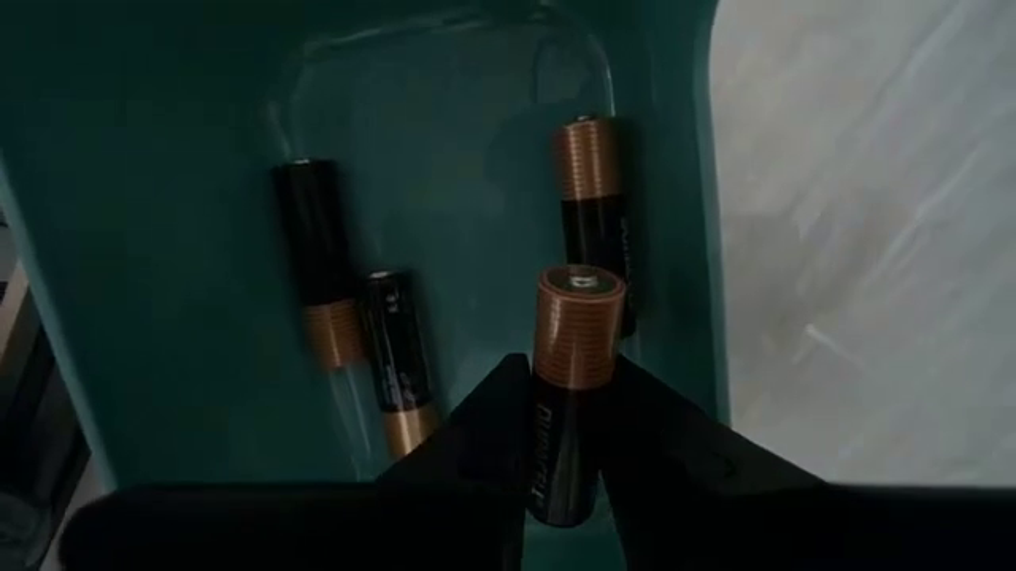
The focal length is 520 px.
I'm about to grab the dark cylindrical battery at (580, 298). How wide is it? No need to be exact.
Something like 1 centimeter.
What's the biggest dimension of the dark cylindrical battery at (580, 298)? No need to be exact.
My estimate is 5 centimeters.
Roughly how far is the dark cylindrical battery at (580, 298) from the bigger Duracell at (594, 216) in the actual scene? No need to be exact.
The distance is about 4 centimeters.
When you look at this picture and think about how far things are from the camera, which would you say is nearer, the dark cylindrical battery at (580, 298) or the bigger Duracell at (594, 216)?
The nearer one is the dark cylindrical battery.
